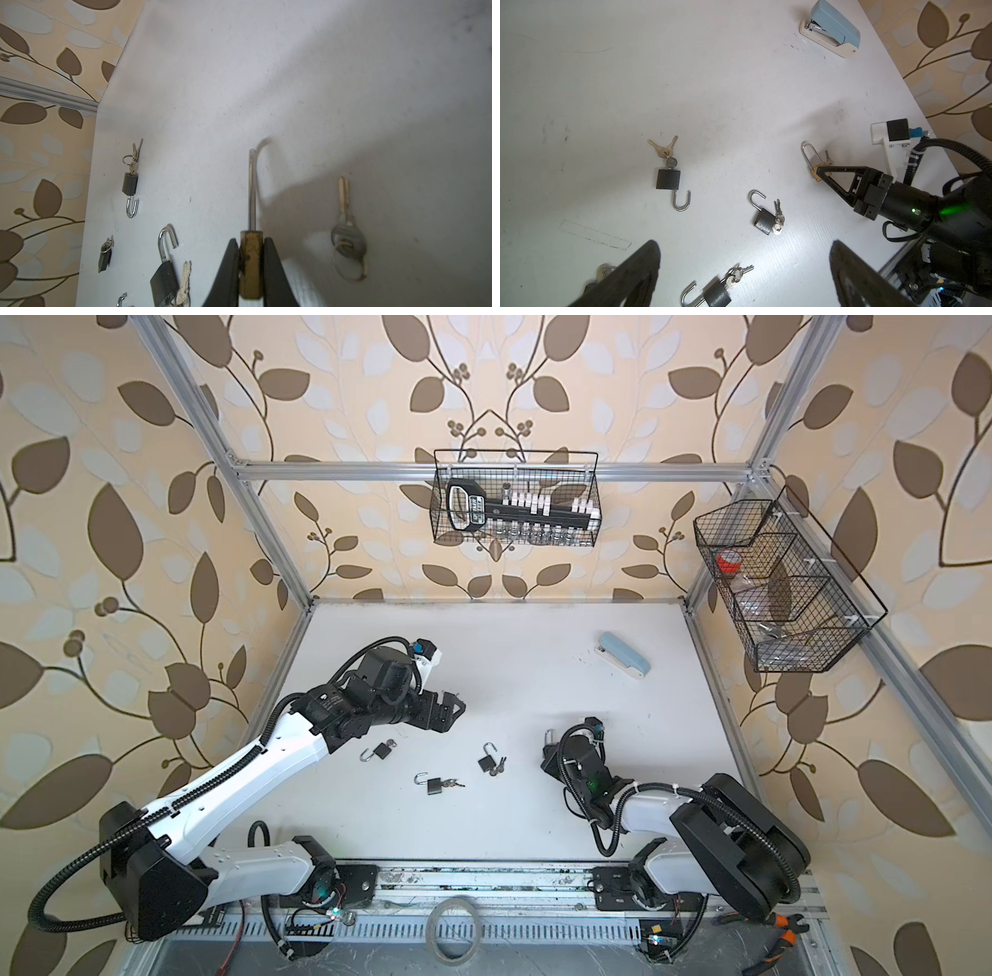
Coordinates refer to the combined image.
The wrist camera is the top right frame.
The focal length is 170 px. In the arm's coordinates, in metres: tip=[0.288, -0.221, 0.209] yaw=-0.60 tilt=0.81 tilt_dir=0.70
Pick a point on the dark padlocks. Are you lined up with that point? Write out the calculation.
Dark padlocks: at (668, 179)
Where the gripper would land if it went straight down: (709, 226)
Offset right in the picture ≈ -0.068 m
Offset up in the picture ≈ 0.065 m
Picture right, in the arm's axes = (cos(yaw), sin(yaw)) = (cos(-0.60), sin(-0.60)) = (0.825, -0.565)
Picture up, in the arm's axes = (-sin(yaw), cos(yaw)) = (0.565, 0.825)
Move = offset right × picture right + offset up × picture up = -0.068 × (0.825, -0.565) + 0.065 × (0.565, 0.825) = (-0.019, 0.092) m
Target = tip + move = (0.288, -0.221) + (-0.019, 0.092) = (0.269, -0.129) m
Distance to move = √((-0.019)² + 0.092²) = 0.094 m
Lined up (within 0.02 m)? 0.094 ≥ 0.02, so no
